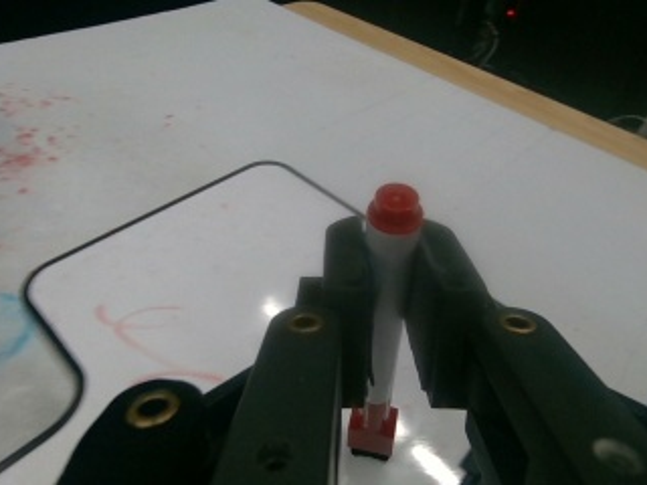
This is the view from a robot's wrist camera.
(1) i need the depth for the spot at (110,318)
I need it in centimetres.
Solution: 19.9 cm
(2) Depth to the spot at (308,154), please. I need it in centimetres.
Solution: 30.4 cm
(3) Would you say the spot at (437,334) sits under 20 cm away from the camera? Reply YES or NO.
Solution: YES
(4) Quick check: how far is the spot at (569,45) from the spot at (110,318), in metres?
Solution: 1.756 m
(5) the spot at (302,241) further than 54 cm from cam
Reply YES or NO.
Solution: NO
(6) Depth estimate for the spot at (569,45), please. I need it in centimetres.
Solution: 148.2 cm
